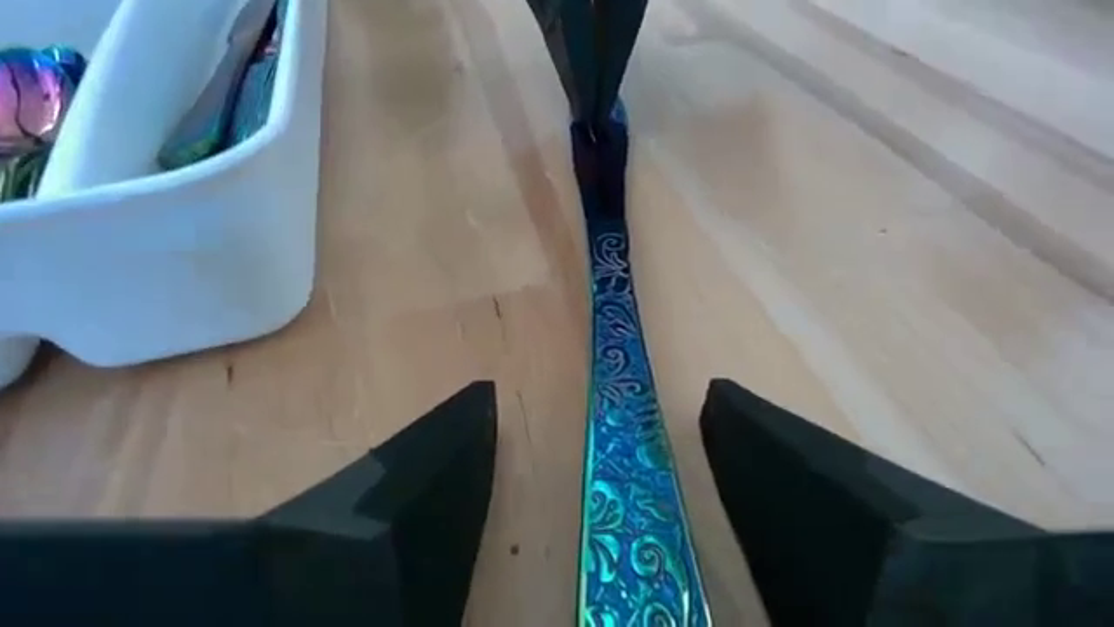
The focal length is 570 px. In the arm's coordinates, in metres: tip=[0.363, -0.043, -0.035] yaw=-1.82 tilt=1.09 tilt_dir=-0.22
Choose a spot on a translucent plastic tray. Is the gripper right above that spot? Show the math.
Translucent plastic tray: at (194, 229)
Spot straight below the gripper: (606, 411)
Error right in the image ≈ -0.077 m
Error up in the image ≈ 0.024 m
Image right, in the arm's axes = (cos(yaw), sin(yaw)) = (cos(-1.82), sin(-1.82)) = (-0.247, -0.969)
Image up, in the arm's axes = (-sin(yaw), cos(yaw)) = (0.969, -0.247)
Move = error right * image right + error up * image up = -0.077 * (-0.247, -0.969) + 0.024 * (0.969, -0.247) = (0.042, 0.069) m
New position = tip + move = (0.363, -0.043) + (0.042, 0.069) = (0.405, 0.026) m
Length of the move = sqrt(0.042^2 + 0.069^2) = 0.081 m
Lined up (within 0.02 m)? 0.081 >= 0.02, so no
